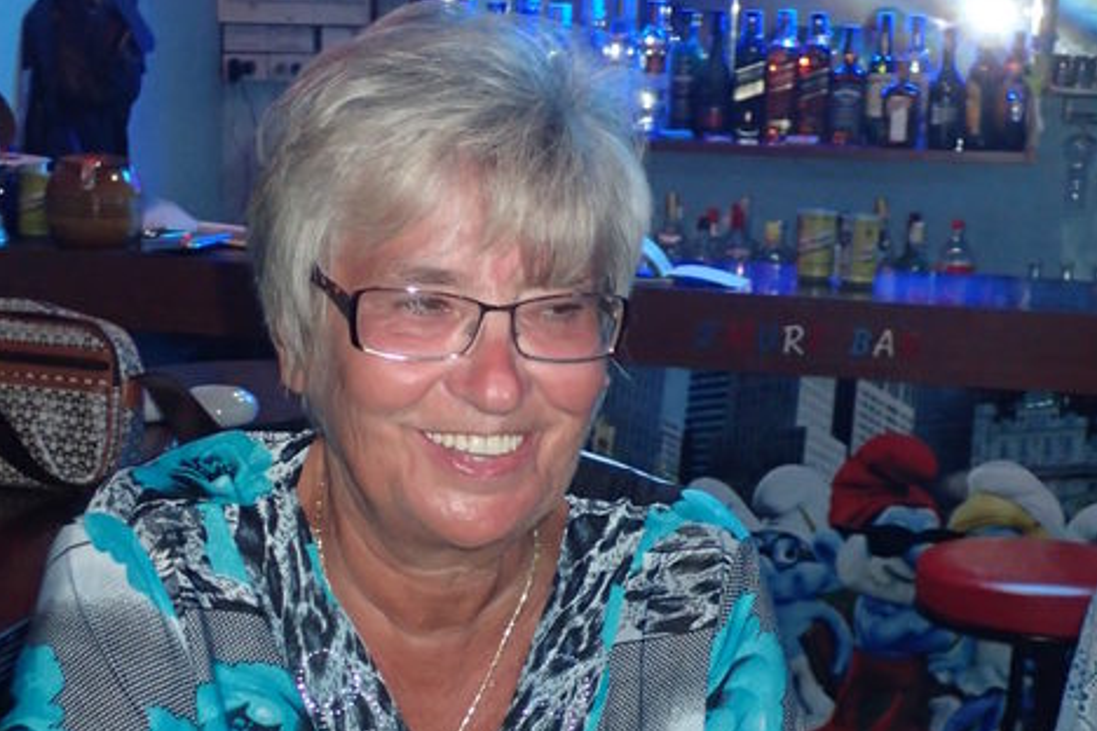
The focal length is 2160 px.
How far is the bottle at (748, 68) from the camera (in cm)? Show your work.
Edges: (753, 9), (745, 142)
Physical span ≈ 31.4 cm
Span in the image = √((753 − 745)² + (142 − 9)²) = 133 px
Distance from the camera = focal length × physical span / span in the image = 2160 × 31.4 / 133 = 510.0 cm
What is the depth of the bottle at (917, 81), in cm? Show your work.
Edges: (910, 16), (923, 146)
Physical span ≈ 30.7 cm
Span in the image = √((923 − 910)² + (146 − 16)²) = 131 px
Distance from the camera = focal length × physical span / span in the image = 2160 × 30.7 / 131 = 506.2 cm
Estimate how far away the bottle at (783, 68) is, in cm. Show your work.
Edges: (785, 9), (776, 143)
Physical span ≈ 31.6 cm
Span in the image = √((785 − 776)² + (143 − 9)²) = 134 px
Distance from the camera = focal length × physical span / span in the image = 2160 × 31.6 / 134 = 509.4 cm
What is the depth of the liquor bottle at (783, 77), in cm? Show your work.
Edges: (785, 9), (776, 144)
Physical span ≈ 31.8 cm
Span in the image = √((785 − 776)² + (144 − 9)²) = 135 px
Distance from the camera = focal length × physical span / span in the image = 2160 × 31.8 / 135 = 508.8 cm
